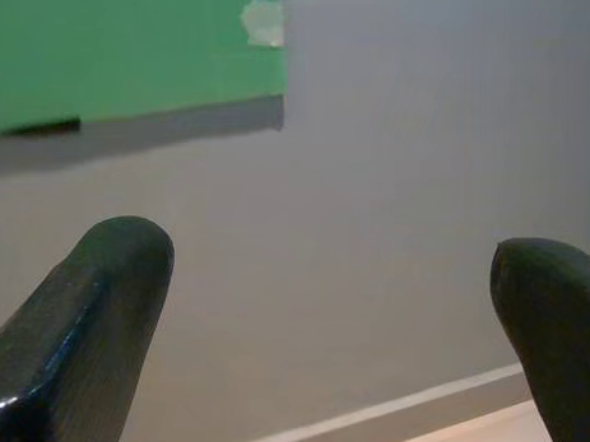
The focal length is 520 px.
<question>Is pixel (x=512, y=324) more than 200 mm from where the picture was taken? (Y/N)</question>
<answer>N</answer>
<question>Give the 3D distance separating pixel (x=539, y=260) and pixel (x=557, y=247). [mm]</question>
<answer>5</answer>
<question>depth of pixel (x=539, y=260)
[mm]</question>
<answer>87</answer>
